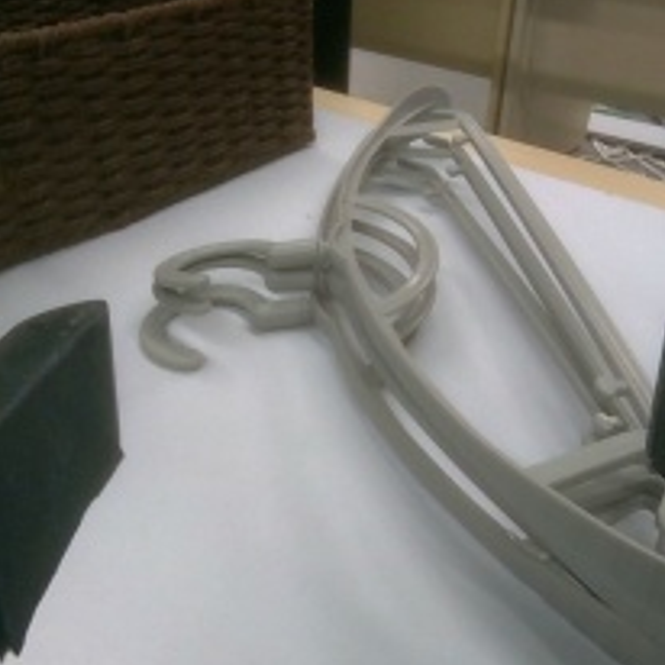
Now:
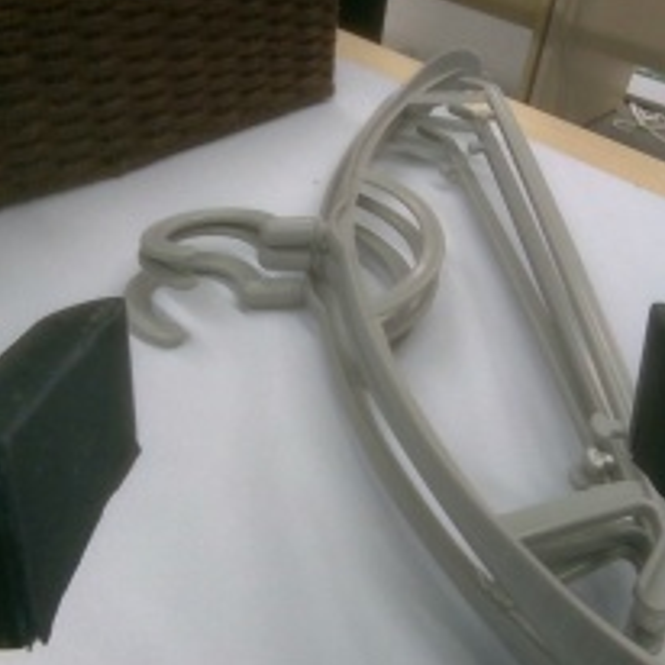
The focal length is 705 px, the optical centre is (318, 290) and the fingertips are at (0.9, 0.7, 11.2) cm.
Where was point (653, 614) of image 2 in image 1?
out of view
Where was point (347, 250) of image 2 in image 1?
[349, 262]
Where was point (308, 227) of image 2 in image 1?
[309, 248]
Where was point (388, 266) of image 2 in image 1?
[387, 280]
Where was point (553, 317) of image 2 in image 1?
[549, 310]
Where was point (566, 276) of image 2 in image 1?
[557, 270]
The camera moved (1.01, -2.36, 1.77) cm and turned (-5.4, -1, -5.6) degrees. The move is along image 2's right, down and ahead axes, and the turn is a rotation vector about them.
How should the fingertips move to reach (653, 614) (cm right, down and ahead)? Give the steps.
Match in image 1: out of view, so can't triangulate
Estimated depth ~ 19.6 cm
Right of the camera = (x - centre x) * depth / focal length = (653 - 318) * 19.6 / 705 = 9.3 cm
Down from the camera = (y - centre y) * depth / focal length = (614 - 290) * 19.6 / 705 = 9.0 cm
From the fingertips = (right, down, depth) - fingertips = (9.3, 9.0, 19.6) - (0.9, 0.7, 11.2) = (8.4, 8.3, 8.4) cm
Between the fingers? no
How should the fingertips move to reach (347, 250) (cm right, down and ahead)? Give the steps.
Match in image 1: (349, 262)
Lens distortion: small
With the camera's turn undone = (349, 262) rotated by (5.4, 1, 5.6) degrees = (368, 199)
Disparity in y = 199 - 250 = -51 px
Pixels from centre = 199 - 290 = -91 px
Depth = (focal length * move down - pixels from centre * move ahead) / disparity = (705 * (-2.36) - (-91) * 1.77) / (-51) = (-1663.8 - (-161.07)) / (-51) = -1502.73 / (-51) = 29.5 cm
Right of the camera = (x - centre x) * depth / focal length = (347 - 318) * 29.5 / 705 = 1.2 cm
Down from the camera = (y - centre y) * depth / focal length = (250 - 290) * 29.5 / 705 = -1.7 cm
From the fingertips = (right, down, depth) - fingertips = (1.2, -1.7, 29.5) - (0.9, 0.7, 11.2) = (0.3, -2.4, 18.3) cm
Between the fingers? no
